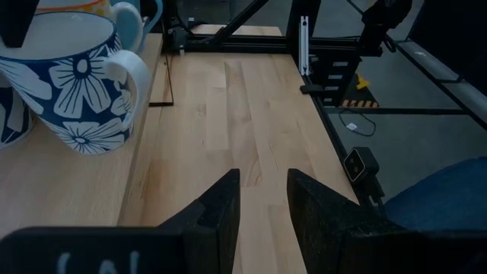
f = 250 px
> Need depth of the blue-and-white floral mug at (76, 84) from the camera. No need to be exact. Reply in plain English.
The blue-and-white floral mug at (76, 84) sits about 18 centimeters away.
> In the left-right direction, how far is the blue-and-white floral mug at (76, 84) from the fingers? No need to be exact. Reply in plain English.
Just about 13 centimeters to the left.
